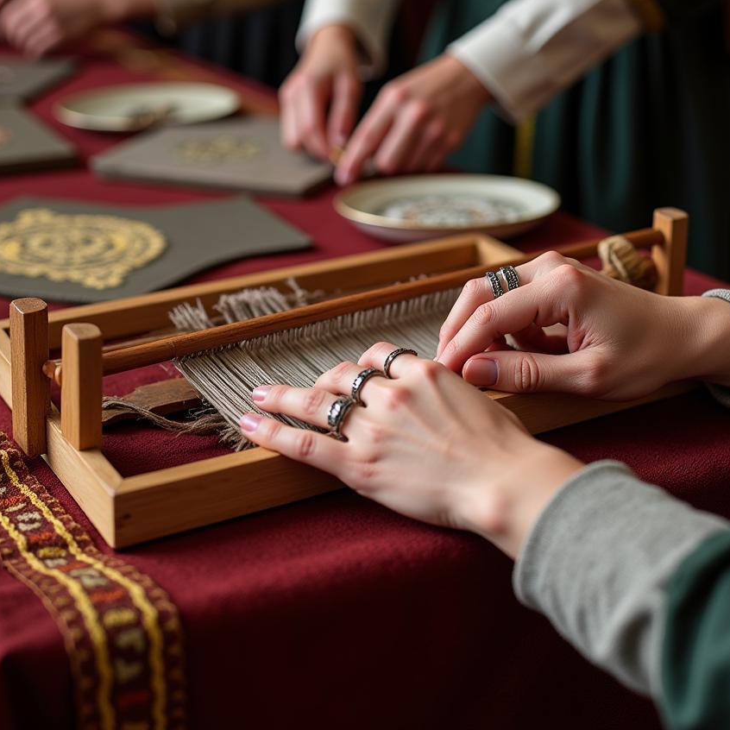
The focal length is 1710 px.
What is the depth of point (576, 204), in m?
1.862
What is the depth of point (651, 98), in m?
1.792
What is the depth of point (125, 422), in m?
1.118
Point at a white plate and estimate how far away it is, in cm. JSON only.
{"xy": [446, 206], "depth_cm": 149.0}
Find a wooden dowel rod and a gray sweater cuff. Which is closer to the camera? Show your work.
Wooden dowel rod: at (317, 311), depth: about 113.9 cm
Gray sweater cuff: at (610, 567), depth: about 93.7 cm
Comparison: 93.7 < 113.9
Closer to the camera: gray sweater cuff
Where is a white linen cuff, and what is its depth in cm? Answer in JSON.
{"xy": [548, 35], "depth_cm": 161.7}
